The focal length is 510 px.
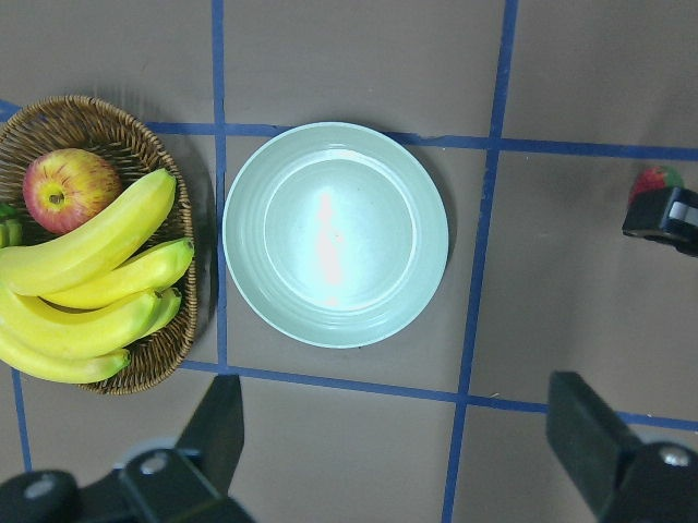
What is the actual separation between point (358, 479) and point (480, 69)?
0.407 m

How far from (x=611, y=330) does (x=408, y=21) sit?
313 millimetres

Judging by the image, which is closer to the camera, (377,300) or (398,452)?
(377,300)

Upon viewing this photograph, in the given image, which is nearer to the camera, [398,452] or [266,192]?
[266,192]

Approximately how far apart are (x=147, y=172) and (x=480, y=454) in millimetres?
409

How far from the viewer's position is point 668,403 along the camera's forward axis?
1.490ft

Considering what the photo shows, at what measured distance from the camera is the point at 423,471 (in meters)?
0.508

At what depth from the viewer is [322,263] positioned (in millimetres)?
460

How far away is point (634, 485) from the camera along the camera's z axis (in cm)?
9.0

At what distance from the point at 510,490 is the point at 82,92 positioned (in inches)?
21.77

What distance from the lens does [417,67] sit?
41.4cm

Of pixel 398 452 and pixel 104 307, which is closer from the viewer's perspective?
pixel 104 307

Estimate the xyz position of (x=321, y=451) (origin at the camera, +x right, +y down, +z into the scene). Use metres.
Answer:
(-0.037, 0.195, 0.520)

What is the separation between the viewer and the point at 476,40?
1.321 feet

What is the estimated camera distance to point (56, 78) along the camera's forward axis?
0.463 meters

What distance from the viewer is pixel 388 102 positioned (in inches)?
16.71

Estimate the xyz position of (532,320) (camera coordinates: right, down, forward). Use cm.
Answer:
(15.6, 5.4, 45.3)

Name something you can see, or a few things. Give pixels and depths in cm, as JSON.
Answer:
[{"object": "plate", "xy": [334, 232], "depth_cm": 45.2}]
